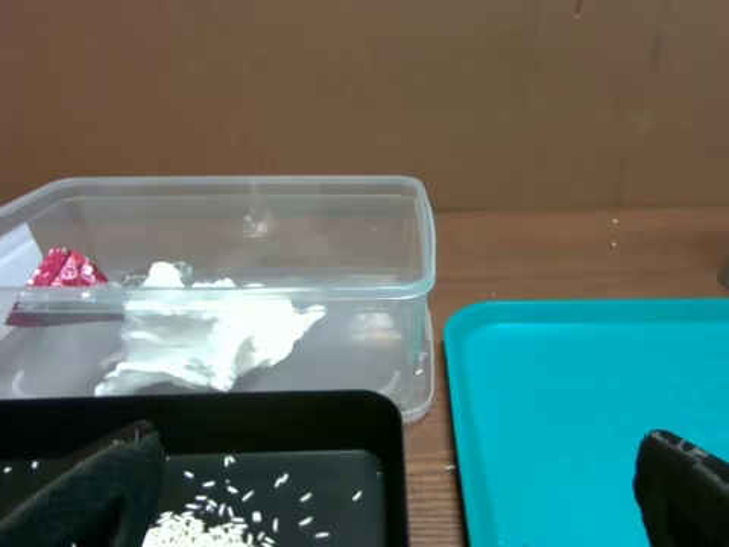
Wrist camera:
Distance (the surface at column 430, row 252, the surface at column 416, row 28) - 0.329 m
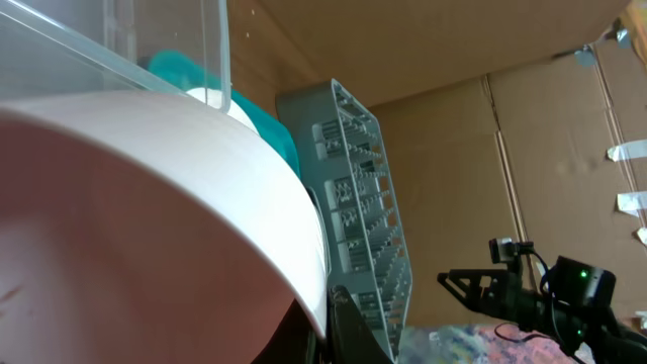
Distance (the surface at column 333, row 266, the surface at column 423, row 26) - 0.567 m
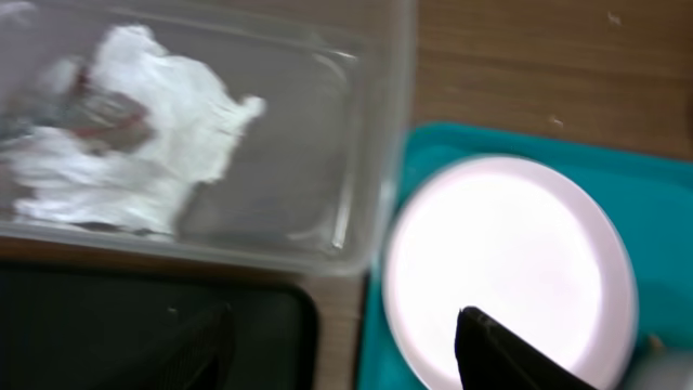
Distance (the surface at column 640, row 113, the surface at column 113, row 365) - 0.468 m
